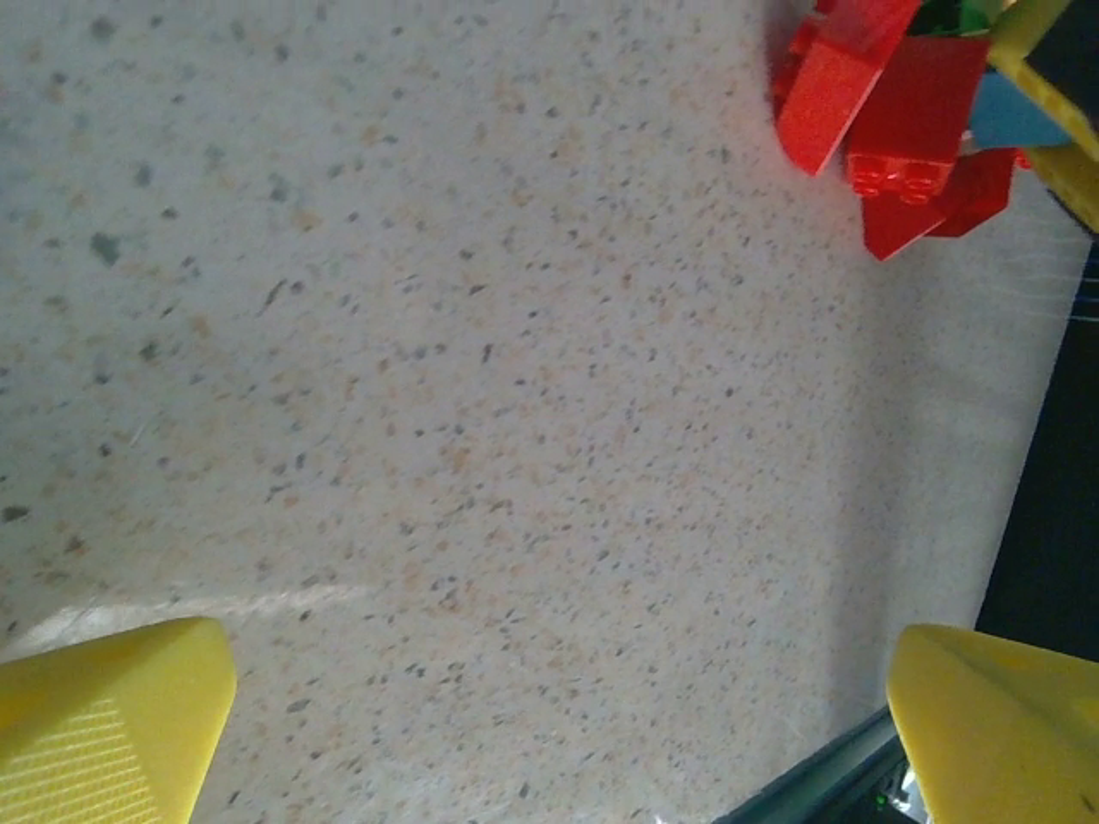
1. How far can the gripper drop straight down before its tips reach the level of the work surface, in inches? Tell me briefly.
I'd estimate 2.3 in.
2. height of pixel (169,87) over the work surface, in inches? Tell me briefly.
It's 0.0 in up.
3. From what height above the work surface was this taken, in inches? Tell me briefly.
The camera is at 4.5 in.
